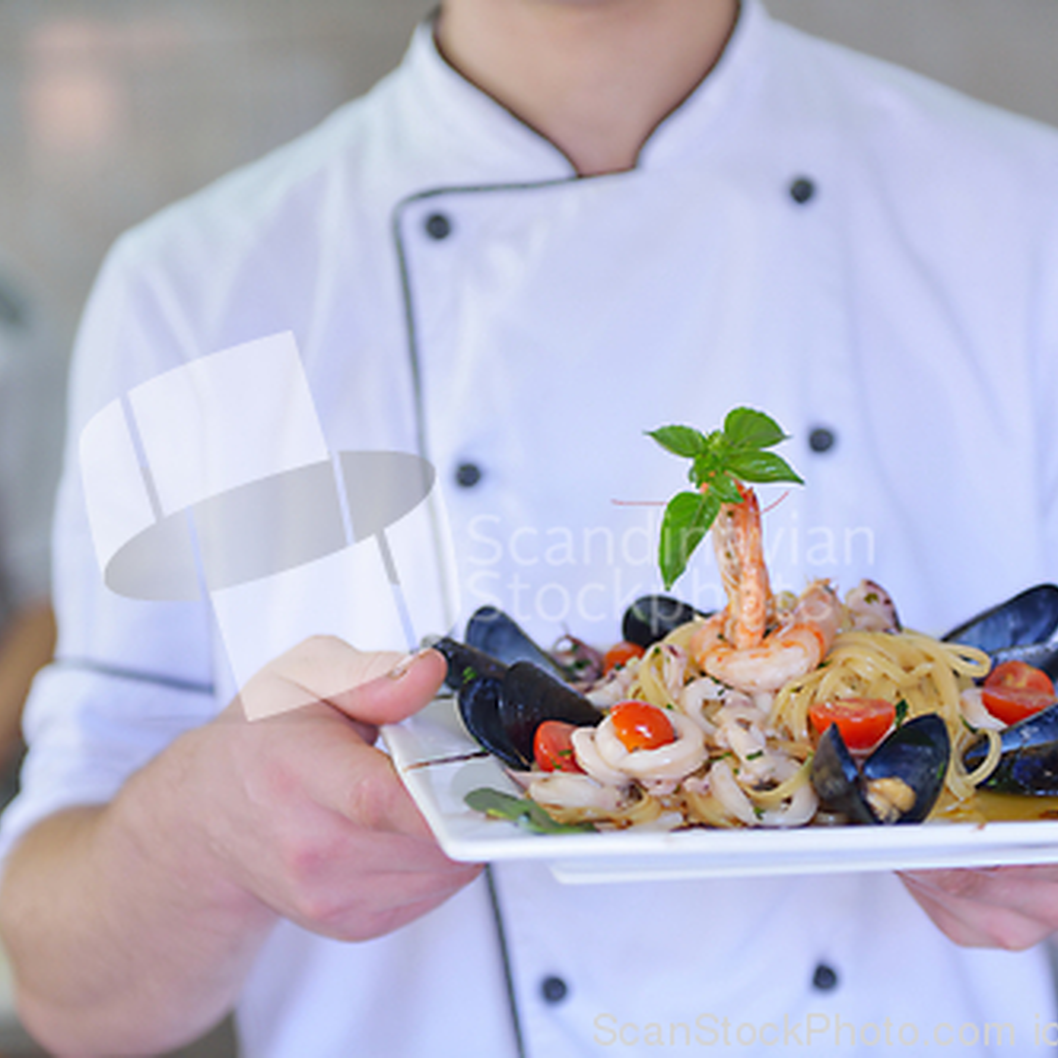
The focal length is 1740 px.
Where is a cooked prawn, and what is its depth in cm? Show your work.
Position in the image: (741, 573)
Endpoints: (741, 646), (745, 487)
Size in the image = sqrt((745 - 741)^2 + (646 - 487)^2) = 159 px
Physical size: about 6.0 cm
Distance = focal length * physical size / size in the image = 1740 * 6.0 / 159 = 65.7 cm
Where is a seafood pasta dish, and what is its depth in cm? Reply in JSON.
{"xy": [776, 691], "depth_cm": 63.9}
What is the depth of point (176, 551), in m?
0.88
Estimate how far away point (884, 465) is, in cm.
86.5
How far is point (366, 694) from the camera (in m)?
0.62
